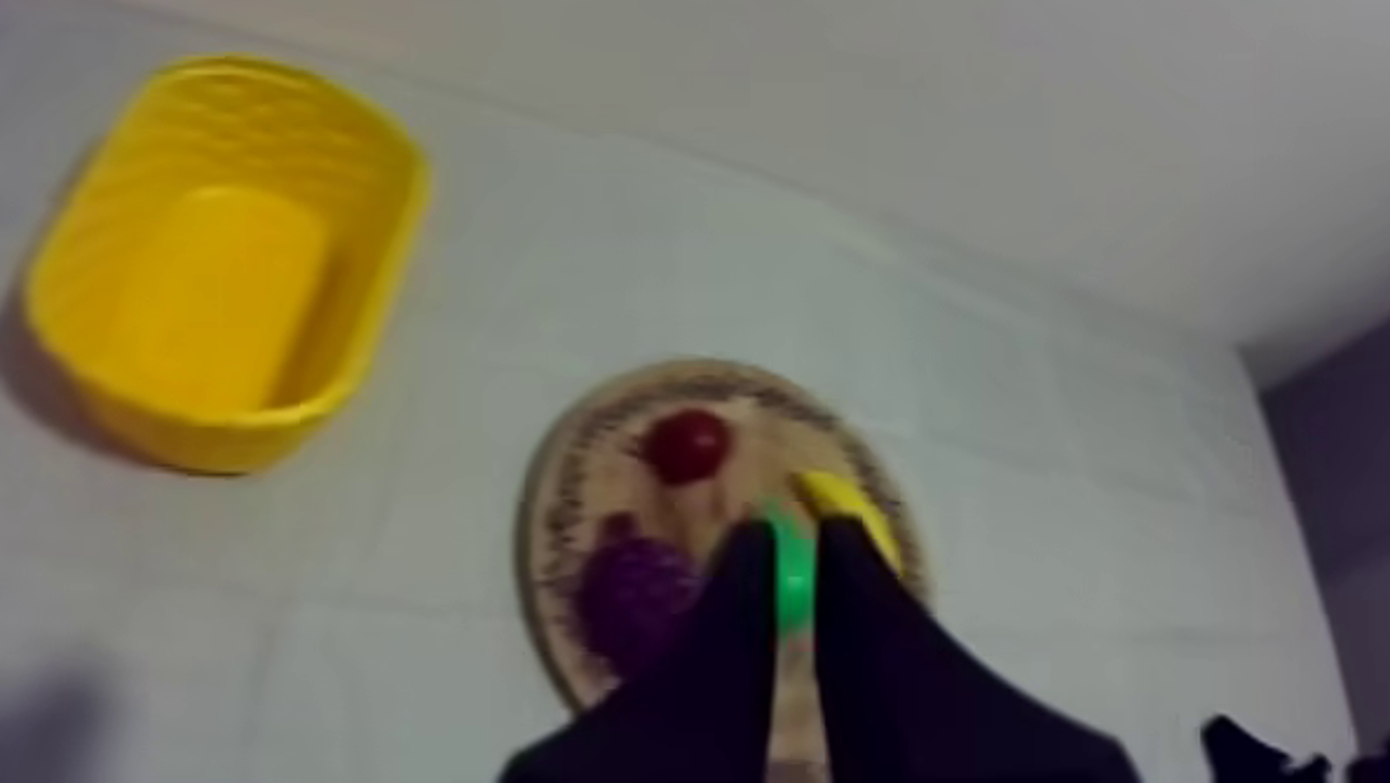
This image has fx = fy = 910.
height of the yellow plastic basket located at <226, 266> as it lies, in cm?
11.7 centimeters.
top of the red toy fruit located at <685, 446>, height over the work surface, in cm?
5.0 centimeters.
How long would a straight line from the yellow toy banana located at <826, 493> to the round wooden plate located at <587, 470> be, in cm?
18.6 centimeters.
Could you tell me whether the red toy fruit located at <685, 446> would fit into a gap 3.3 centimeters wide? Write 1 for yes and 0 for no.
0
